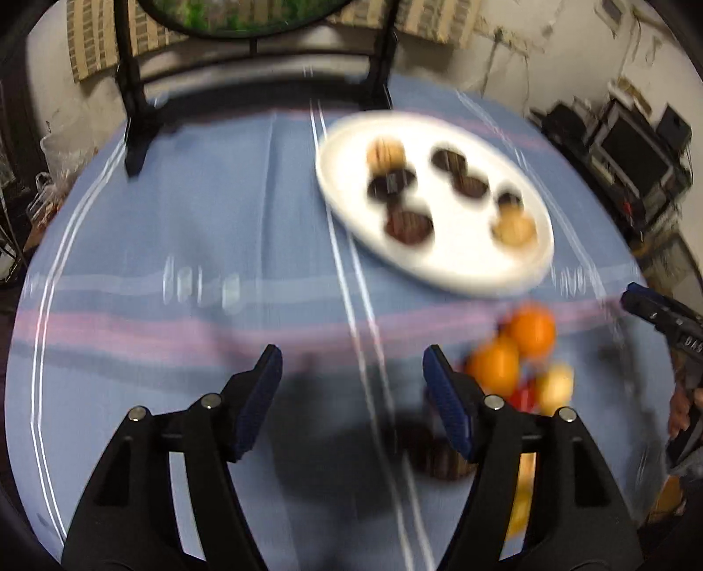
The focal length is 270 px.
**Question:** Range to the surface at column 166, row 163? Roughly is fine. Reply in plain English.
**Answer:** The surface at column 166, row 163 appears at a camera distance of 24 cm.

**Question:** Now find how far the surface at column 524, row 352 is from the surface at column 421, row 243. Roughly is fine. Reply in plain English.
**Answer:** Measured point to point, the surface at column 421, row 243 and the surface at column 524, row 352 are 12 cm apart.

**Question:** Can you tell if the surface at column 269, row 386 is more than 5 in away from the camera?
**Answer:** nope

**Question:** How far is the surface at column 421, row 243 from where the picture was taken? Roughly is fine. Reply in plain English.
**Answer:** The camera is separated from the surface at column 421, row 243 by 20 cm.

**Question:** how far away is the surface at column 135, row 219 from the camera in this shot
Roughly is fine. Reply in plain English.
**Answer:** From the viewpoint of this photo, the surface at column 135, row 219 is 20 cm away.

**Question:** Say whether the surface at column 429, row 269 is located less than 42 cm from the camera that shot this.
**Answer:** yep

